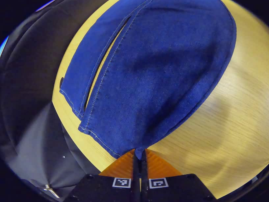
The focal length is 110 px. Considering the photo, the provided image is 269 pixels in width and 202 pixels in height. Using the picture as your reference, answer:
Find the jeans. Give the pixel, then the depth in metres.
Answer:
(149, 68), 0.121 metres

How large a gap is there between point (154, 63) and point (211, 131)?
0.108 metres

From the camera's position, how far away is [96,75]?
193mm

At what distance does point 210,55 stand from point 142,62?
8.2 cm

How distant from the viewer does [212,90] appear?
0.082 meters

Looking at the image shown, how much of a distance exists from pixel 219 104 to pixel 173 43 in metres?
0.094

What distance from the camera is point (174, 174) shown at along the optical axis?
0.061 metres

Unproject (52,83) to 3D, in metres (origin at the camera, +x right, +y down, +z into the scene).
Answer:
(-0.448, -0.112, 0.438)

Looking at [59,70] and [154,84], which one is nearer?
[154,84]

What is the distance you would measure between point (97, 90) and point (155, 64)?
0.108 meters

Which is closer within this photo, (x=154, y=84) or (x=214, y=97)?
(x=214, y=97)

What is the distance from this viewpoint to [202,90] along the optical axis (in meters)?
0.086

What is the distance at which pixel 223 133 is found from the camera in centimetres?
7.4

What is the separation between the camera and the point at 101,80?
168 millimetres

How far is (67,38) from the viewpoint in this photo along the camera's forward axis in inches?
14.37

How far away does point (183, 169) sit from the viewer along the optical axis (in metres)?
0.092

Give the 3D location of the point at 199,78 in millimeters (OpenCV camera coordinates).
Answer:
(64, -26, 88)
